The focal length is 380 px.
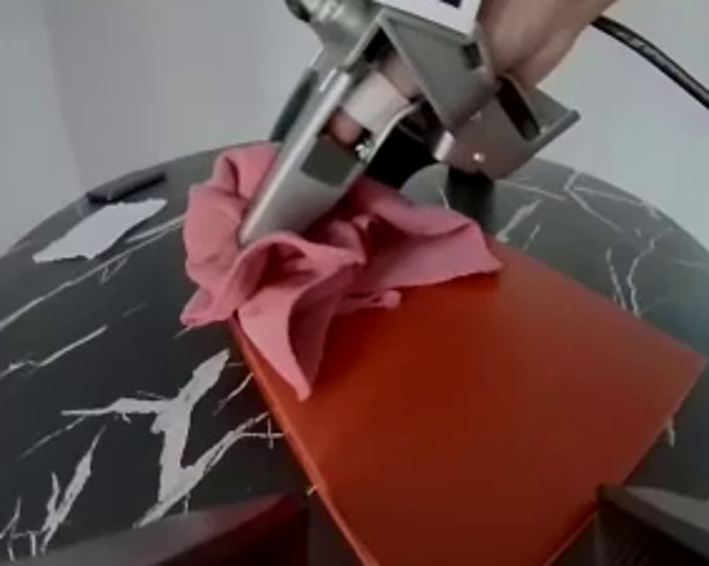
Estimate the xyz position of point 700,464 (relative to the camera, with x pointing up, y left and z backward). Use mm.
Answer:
(-81, -148, -110)

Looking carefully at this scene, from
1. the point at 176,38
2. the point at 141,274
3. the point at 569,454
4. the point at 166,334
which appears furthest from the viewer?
the point at 176,38

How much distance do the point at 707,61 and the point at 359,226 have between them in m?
1.439

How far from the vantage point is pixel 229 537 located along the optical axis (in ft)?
0.235

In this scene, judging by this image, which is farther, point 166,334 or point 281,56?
point 281,56

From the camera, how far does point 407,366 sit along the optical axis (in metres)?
0.152

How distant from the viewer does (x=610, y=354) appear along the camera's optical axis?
0.131m

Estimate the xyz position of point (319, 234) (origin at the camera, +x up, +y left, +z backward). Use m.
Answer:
(0.025, 0.018, -0.196)

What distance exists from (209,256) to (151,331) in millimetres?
80

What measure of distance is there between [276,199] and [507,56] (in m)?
0.121

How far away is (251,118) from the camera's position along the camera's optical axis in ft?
2.898

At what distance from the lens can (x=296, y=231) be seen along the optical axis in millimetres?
185

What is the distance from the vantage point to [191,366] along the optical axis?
0.677ft

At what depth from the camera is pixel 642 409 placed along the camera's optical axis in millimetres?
111

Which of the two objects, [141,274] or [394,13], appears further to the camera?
[141,274]

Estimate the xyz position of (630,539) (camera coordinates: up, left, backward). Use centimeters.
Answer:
(-6.6, -6.6, -6.6)

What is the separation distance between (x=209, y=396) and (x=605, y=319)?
198mm

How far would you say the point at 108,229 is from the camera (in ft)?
1.259

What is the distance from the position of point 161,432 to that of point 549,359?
180mm

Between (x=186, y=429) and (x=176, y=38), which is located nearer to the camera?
(x=186, y=429)

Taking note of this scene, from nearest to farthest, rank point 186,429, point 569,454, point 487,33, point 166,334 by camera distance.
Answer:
1. point 569,454
2. point 487,33
3. point 186,429
4. point 166,334

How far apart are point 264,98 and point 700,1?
1293 millimetres

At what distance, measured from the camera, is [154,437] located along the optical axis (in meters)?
0.168
